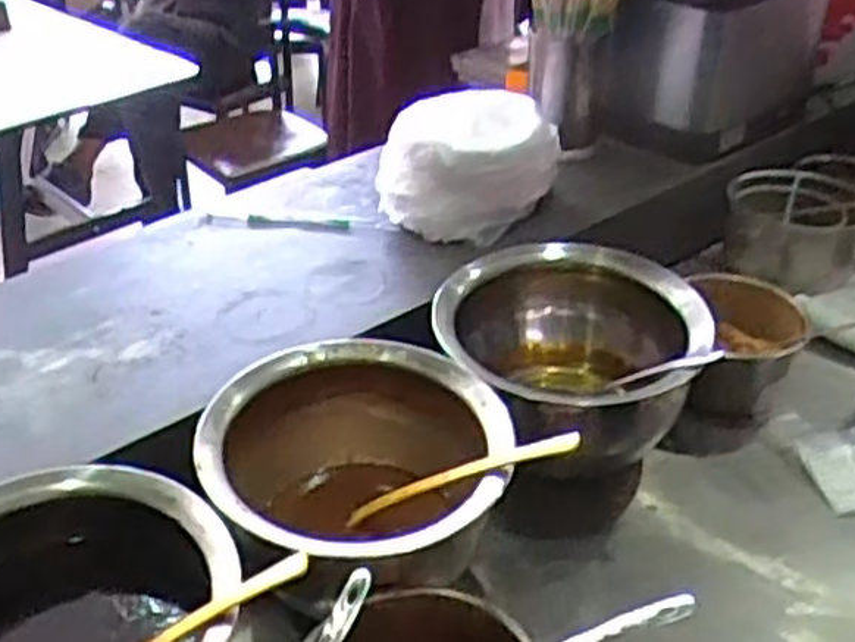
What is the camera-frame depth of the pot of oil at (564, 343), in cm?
95.1
